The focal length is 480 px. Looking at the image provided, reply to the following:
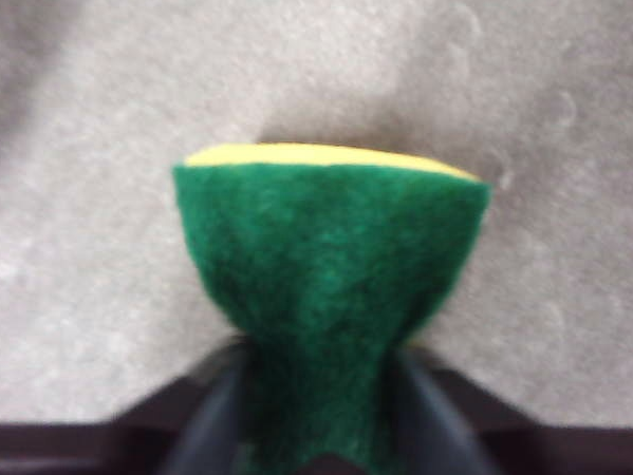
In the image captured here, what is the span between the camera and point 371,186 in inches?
4.51

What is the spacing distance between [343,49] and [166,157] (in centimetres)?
5.9

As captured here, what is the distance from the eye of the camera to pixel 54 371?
14.3 centimetres

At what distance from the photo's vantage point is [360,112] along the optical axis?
0.14 metres

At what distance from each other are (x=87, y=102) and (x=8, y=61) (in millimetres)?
26

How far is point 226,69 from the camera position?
0.448ft

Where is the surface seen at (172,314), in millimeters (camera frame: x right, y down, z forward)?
(-42, 22, 140)

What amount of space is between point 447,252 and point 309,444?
58 millimetres

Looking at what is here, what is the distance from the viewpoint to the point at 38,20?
0.14m

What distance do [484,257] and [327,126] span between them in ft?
0.19

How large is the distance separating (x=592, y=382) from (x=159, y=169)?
138 mm

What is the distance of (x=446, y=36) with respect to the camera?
13.3 cm

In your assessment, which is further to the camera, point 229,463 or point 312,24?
point 312,24

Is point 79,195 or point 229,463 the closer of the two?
point 229,463

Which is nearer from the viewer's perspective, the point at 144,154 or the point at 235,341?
the point at 235,341

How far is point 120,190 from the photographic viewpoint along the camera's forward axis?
14.0 centimetres

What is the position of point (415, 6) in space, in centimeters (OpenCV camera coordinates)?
(2.8, -6.4, 13.3)

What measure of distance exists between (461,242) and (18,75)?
0.13 metres

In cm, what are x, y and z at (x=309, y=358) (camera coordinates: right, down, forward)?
(-0.2, 2.8, 11.0)

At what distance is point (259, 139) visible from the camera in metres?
0.14

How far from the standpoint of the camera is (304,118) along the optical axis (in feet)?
0.45
